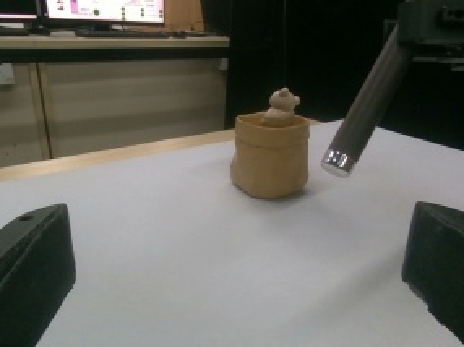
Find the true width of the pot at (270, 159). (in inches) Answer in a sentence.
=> The true width of the pot at (270, 159) is 2.9 in.
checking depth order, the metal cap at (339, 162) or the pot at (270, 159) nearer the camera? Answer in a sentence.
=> For the metal cap at (339, 162) versus the pot at (270, 159), closer to the camera is the metal cap.
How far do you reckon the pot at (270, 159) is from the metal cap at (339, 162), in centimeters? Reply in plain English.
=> Straight-line distance, the pot at (270, 159) to the metal cap at (339, 162): 14.5 cm.
